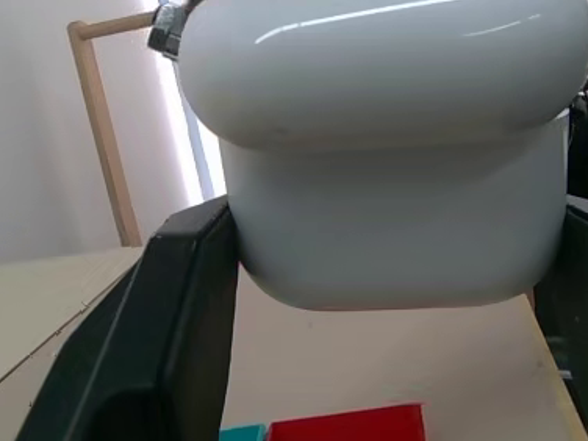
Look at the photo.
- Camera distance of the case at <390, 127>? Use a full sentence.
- The case at <390, 127> appears at a camera distance of 0.075 m.
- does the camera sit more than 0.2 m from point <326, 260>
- no
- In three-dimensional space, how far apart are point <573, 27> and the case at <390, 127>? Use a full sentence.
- distance from point <573, 27> to the case at <390, 127> is roughly 0.024 m
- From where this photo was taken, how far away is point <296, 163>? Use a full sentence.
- Relative to the camera, point <296, 163> sits at a depth of 0.086 m.
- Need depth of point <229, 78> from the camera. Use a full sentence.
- Looking through the camera, point <229, 78> is about 0.074 m away.
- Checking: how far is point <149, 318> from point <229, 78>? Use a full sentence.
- As the crow flies, point <149, 318> to point <229, 78> is 0.029 m.
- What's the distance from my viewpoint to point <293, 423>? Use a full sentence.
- The range from the camera to point <293, 423> is 0.290 m.
